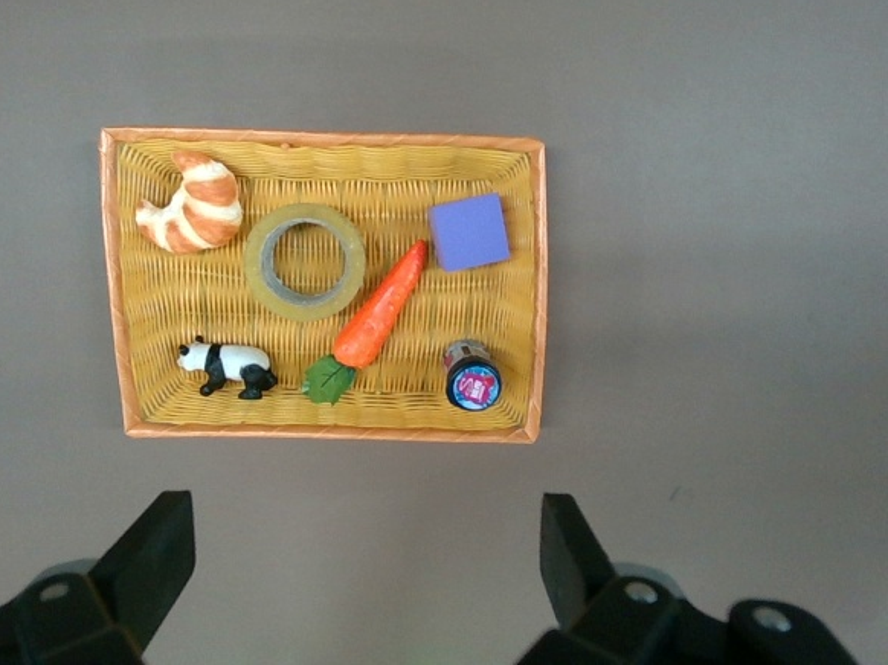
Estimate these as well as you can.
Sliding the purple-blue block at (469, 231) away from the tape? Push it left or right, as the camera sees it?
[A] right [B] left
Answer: A
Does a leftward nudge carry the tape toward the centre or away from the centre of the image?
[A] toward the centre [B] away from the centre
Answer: B
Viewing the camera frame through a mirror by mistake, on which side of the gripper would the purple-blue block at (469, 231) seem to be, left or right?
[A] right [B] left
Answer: B
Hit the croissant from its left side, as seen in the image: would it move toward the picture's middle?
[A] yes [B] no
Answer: A
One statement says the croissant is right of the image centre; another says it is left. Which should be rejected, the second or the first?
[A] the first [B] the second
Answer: A
